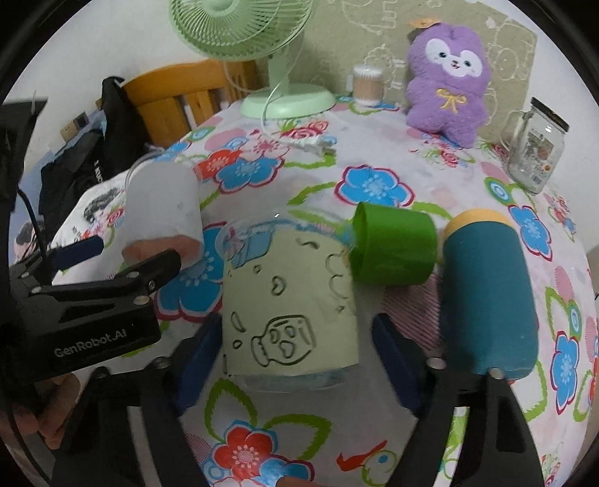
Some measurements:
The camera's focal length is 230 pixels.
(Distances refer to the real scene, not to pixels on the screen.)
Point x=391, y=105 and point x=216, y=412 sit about 0.503 m from each other.
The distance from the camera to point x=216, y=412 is 0.112 m.
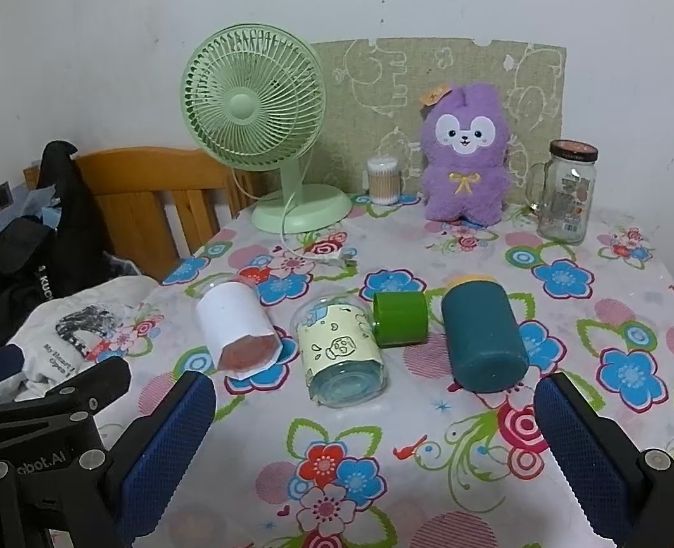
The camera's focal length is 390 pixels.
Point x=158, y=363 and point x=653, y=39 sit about 0.855 m from each other.
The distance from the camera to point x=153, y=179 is 0.827 m.
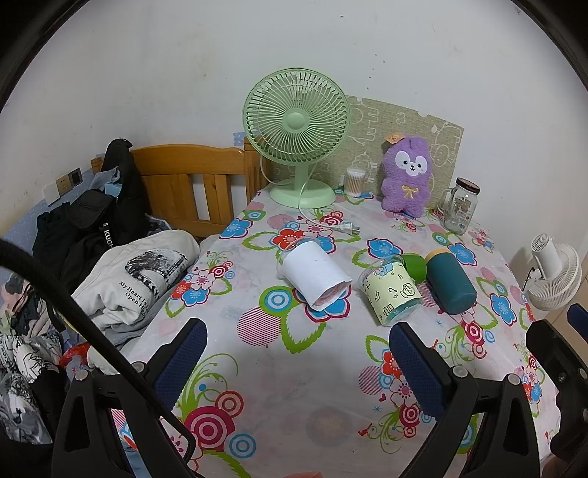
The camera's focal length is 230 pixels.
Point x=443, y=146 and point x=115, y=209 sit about 1.083 m from each other.
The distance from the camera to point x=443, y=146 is 0.497 m.
